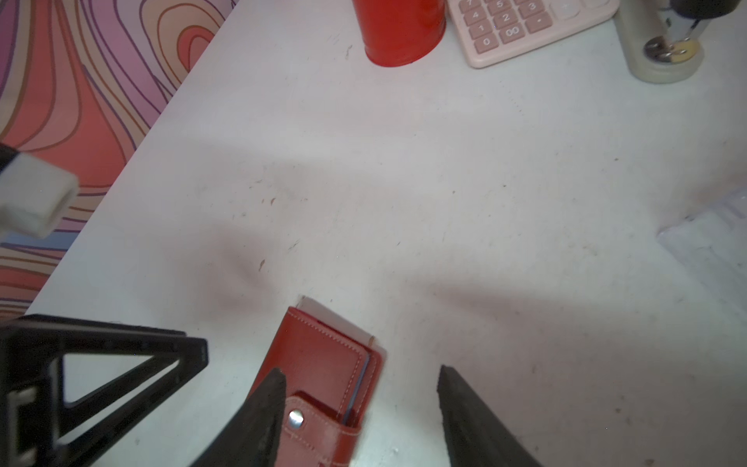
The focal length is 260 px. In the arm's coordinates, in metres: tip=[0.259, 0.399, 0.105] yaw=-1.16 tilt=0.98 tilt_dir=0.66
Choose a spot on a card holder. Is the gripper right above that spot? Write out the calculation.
Card holder: pixel (330, 367)
Where the gripper would land: (402, 377)
Gap right in the picture ≈ -0.043 m
Gap up in the picture ≈ 0.007 m
Picture right, in the arm's axes = (cos(yaw), sin(yaw)) = (cos(-1.16), sin(-1.16)) = (0.399, -0.917)
Picture up, in the arm's axes = (-sin(yaw), cos(yaw)) = (0.917, 0.399)
Move = gap right × picture right + gap up × picture up = -0.043 × (0.399, -0.917) + 0.007 × (0.917, 0.399) = (-0.011, 0.042) m
Target = tip + move = (0.259, 0.399) + (-0.011, 0.042) = (0.248, 0.441) m
Distance to move = √((-0.011)² + 0.042²) = 0.043 m
Lined up (within 0.02 m)? 0.043 ≥ 0.02, so no
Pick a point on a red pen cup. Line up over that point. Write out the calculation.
Red pen cup: pixel (403, 26)
Where the gripper would land: (402, 377)
Gap right in the picture ≈ 0.032 m
Gap up in the picture ≈ 0.282 m
Picture right, in the arm's axes = (cos(yaw), sin(yaw)) = (cos(-1.16), sin(-1.16)) = (0.399, -0.917)
Picture up, in the arm's axes = (-sin(yaw), cos(yaw)) = (0.917, 0.399)
Move = gap right × picture right + gap up × picture up = 0.032 × (0.399, -0.917) + 0.282 × (0.917, 0.399) = (0.271, 0.083) m
Target = tip + move = (0.259, 0.399) + (0.271, 0.083) = (0.530, 0.482) m
Distance to move = √(0.271² + 0.083²) = 0.283 m
Already lined up (within 0.02 m)? 0.283 ≥ 0.02, so no
